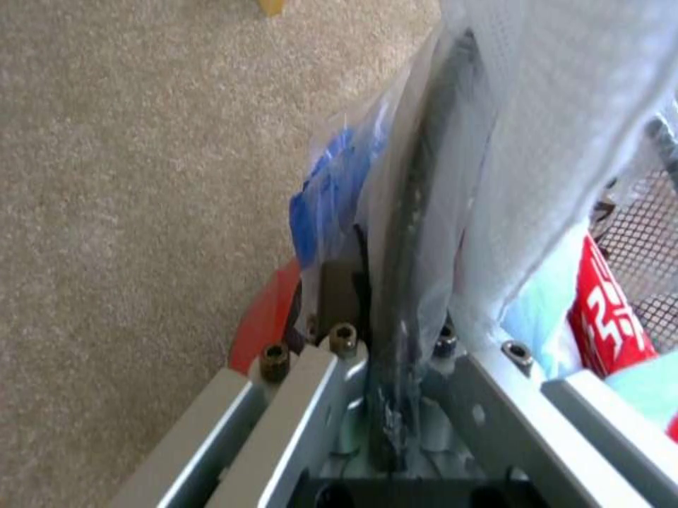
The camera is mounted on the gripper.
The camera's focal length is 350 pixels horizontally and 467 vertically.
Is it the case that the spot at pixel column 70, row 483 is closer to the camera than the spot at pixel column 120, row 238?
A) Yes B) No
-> A)
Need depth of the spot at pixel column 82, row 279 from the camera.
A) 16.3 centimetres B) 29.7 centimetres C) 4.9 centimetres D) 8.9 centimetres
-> B)
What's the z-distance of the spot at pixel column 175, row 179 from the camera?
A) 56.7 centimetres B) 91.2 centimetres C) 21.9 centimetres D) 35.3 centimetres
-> D)
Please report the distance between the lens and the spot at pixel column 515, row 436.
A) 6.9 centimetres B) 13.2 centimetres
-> A)
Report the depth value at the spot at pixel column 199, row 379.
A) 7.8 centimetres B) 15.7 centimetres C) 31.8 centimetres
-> C)
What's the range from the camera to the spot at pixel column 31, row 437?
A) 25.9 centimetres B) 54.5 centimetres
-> A)
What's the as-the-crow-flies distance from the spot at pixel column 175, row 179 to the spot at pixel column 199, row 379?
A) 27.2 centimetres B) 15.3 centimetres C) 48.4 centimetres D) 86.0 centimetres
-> B)
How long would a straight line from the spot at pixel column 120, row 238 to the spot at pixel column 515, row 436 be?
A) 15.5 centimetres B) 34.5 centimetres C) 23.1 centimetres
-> B)
